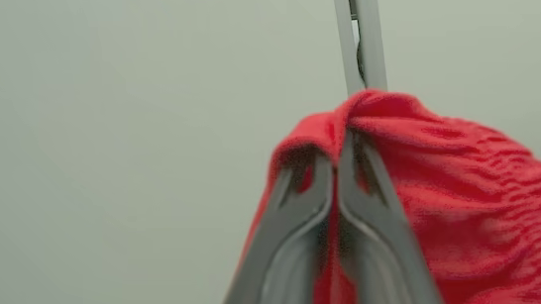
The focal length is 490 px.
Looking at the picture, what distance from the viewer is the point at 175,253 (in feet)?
2.403

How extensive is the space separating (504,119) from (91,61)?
2.617 ft

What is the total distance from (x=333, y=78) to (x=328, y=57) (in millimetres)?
36

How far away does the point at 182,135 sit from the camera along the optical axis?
712 mm

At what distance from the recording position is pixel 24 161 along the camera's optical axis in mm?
635

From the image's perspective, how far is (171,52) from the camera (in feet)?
2.263

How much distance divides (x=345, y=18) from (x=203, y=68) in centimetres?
26.1

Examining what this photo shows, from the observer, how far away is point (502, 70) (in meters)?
0.956

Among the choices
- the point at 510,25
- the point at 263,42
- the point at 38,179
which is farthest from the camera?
the point at 510,25

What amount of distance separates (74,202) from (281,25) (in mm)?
391

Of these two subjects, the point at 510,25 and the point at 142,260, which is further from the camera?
the point at 510,25

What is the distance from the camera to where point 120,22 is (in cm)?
65.7

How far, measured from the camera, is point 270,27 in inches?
29.31

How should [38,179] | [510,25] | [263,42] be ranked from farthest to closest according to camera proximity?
[510,25], [263,42], [38,179]

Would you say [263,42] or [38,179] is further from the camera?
[263,42]

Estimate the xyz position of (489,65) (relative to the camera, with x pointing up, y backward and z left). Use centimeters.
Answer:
(17.5, -94.0, -45.0)

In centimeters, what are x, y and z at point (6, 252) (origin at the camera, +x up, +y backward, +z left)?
(-12.4, -64.2, 32.7)

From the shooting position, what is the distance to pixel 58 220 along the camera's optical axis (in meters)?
0.662

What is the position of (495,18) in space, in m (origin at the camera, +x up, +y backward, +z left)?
(0.273, -0.931, -0.463)

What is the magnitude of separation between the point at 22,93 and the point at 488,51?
2.702 ft

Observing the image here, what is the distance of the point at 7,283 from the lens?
2.126ft

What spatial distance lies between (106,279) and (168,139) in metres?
0.208
